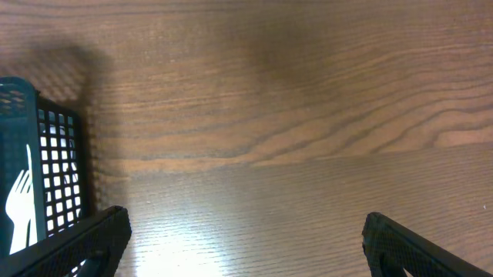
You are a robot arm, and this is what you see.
The left/right gap between the gripper fingers and the black basket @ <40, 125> measures 7 in to the left.
The left/right gap between the gripper fingers and the fork @ <19, 198> measures 10 in to the left.
The fingertips would draw level with the black basket after a forward move of 5 in.
